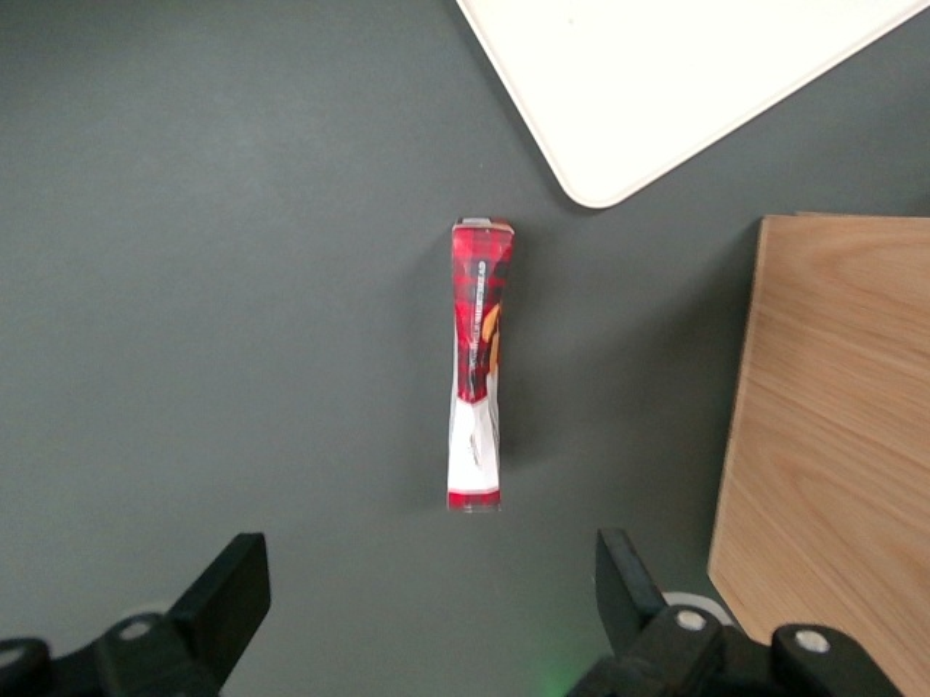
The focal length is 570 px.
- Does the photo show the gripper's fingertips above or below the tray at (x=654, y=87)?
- Below
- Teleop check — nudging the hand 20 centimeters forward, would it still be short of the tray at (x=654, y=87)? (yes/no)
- Yes
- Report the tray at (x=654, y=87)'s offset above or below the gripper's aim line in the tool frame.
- 21.3 centimeters up
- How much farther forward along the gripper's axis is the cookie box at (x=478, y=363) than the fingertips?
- 22.7 centimeters
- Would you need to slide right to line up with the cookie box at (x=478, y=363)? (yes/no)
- Yes
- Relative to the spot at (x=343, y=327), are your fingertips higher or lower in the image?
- Lower
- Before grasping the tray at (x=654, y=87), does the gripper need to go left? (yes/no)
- No
